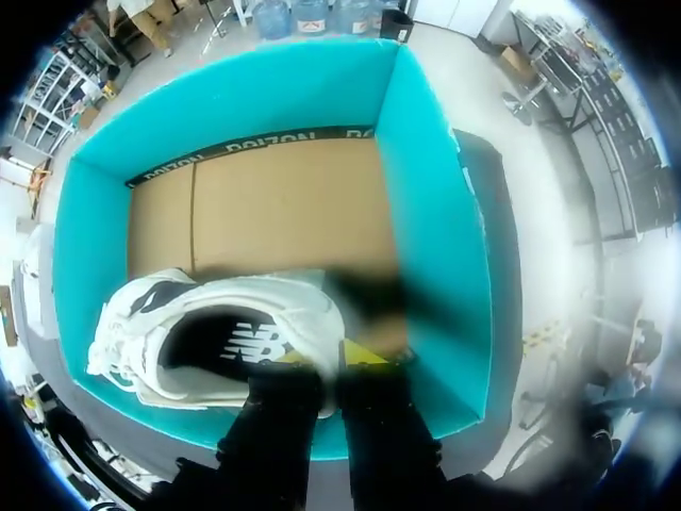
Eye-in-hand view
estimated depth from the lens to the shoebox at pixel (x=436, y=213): 0.148 m.
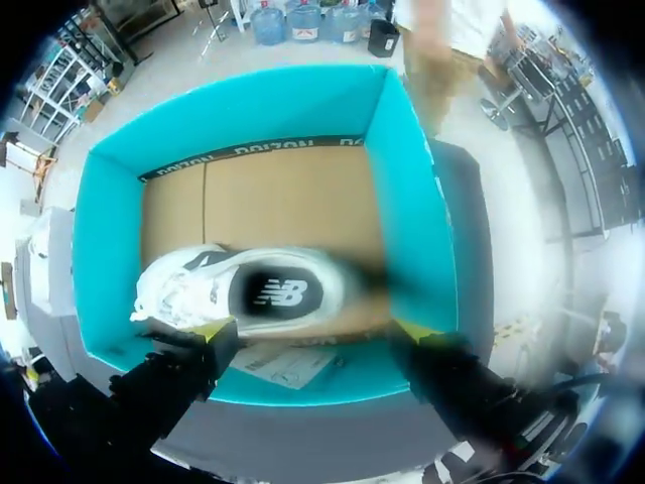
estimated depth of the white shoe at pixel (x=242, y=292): 0.193 m.
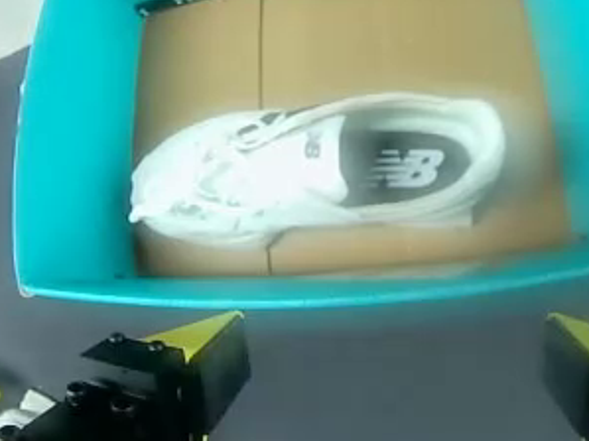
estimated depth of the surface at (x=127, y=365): 0.080 m.
